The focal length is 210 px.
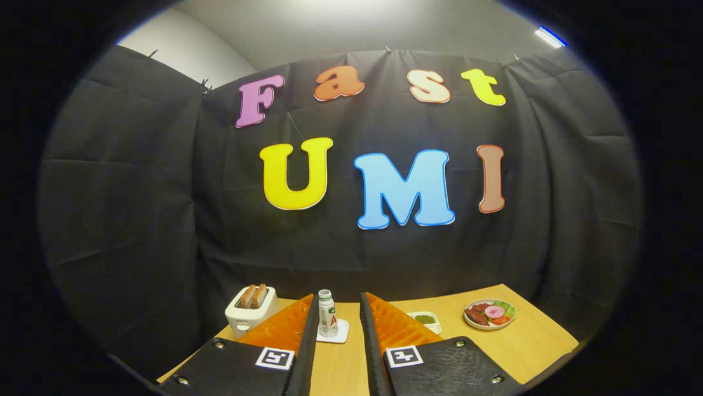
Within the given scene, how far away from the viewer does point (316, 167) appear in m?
0.699

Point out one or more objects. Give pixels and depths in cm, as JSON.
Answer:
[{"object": "white coaster", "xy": [340, 336], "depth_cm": 48.3}]

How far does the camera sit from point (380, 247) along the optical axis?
0.681 meters

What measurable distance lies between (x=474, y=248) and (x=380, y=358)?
2.470 feet

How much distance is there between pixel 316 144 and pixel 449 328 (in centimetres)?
84.3

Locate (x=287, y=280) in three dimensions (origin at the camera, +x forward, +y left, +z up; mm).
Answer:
(710, 241, -359)

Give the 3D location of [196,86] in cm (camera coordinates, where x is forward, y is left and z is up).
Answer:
(70.1, 78.9, 70.3)

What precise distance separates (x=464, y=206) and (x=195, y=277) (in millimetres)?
1137

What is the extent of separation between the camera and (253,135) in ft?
2.398

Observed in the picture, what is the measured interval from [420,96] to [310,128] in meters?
0.431

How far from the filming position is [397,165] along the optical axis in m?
0.673

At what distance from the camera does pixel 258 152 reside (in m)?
0.725

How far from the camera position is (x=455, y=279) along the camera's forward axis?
66.4 cm

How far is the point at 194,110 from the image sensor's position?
0.725 metres

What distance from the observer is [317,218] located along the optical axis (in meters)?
0.699
